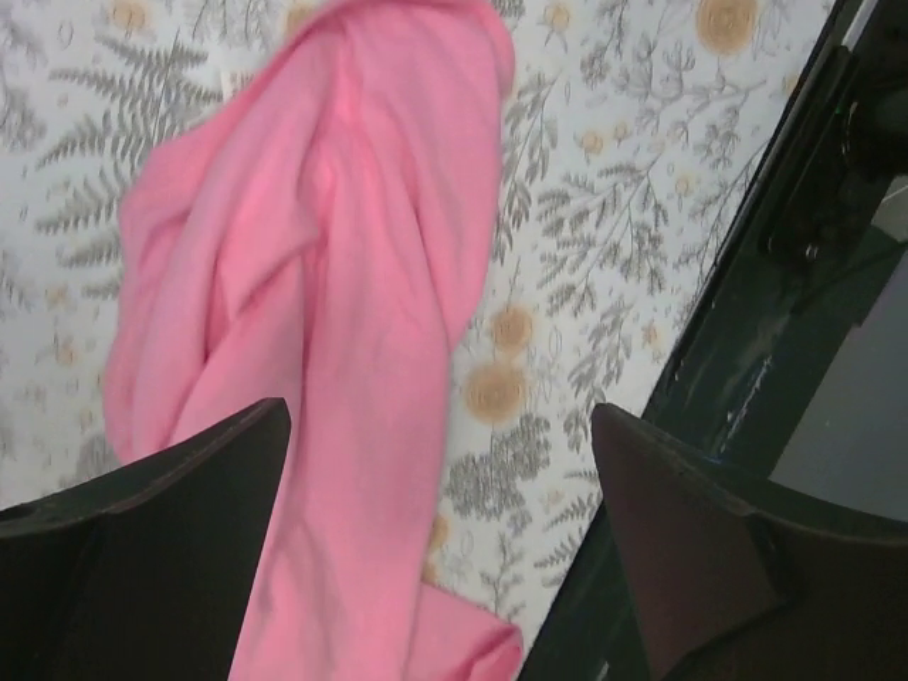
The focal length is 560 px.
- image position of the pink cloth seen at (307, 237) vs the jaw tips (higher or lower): higher
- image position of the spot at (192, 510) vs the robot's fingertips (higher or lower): lower
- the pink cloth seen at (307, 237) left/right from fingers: left: 3 inches
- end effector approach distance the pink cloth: 5 inches
